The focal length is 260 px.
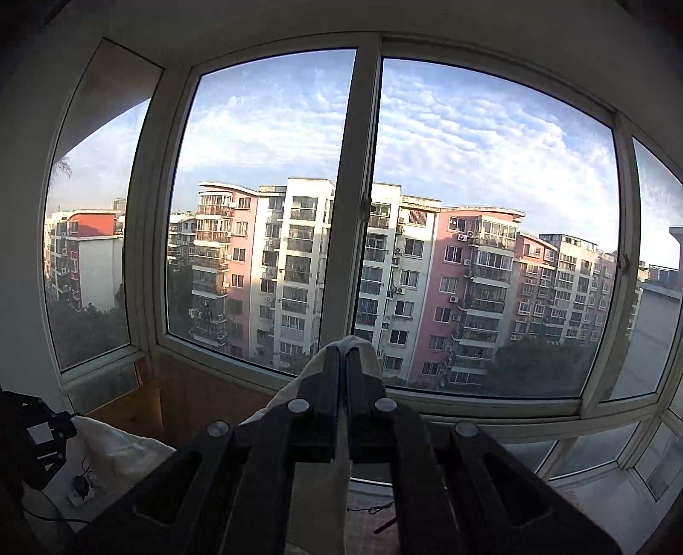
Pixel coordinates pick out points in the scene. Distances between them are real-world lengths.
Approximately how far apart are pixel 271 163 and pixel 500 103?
634 mm

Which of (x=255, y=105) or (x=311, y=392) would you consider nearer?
(x=311, y=392)

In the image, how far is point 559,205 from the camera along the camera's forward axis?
0.493 metres

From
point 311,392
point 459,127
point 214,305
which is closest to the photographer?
point 311,392

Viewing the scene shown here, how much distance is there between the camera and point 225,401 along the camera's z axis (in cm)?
67.7

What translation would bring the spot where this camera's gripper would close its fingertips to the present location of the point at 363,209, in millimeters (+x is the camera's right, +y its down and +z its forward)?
(46, -200, 435)

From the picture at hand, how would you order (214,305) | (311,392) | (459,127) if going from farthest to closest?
(214,305)
(459,127)
(311,392)

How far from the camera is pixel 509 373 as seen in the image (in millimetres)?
602

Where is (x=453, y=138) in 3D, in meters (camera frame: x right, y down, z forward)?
(0.269, -0.349, 0.524)

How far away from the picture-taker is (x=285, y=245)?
24.92 inches

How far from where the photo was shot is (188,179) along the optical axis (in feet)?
2.168

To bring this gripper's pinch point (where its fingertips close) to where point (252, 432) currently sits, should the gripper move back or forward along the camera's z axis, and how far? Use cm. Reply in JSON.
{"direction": "back", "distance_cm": 6.1}

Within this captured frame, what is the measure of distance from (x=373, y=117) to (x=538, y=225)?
1.603 ft

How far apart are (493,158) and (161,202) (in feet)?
3.171

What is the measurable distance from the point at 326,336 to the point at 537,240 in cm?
59.3

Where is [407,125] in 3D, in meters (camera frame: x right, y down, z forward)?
(0.157, -0.382, 0.538)

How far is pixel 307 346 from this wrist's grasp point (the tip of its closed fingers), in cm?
55.8

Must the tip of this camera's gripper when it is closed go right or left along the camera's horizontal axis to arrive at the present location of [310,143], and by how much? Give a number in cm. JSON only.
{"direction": "left", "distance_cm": 7.8}

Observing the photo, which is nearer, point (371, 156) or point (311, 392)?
point (311, 392)

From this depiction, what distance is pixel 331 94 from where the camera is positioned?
543 millimetres

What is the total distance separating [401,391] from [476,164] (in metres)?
0.616

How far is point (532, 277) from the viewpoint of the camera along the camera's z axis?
551mm

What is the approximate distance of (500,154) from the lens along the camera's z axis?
1.657 ft

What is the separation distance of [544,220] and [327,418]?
0.713 meters

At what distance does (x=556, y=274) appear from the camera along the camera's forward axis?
534mm

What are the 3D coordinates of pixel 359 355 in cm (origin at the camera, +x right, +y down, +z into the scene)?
(0.8, 3.1, 11.2)
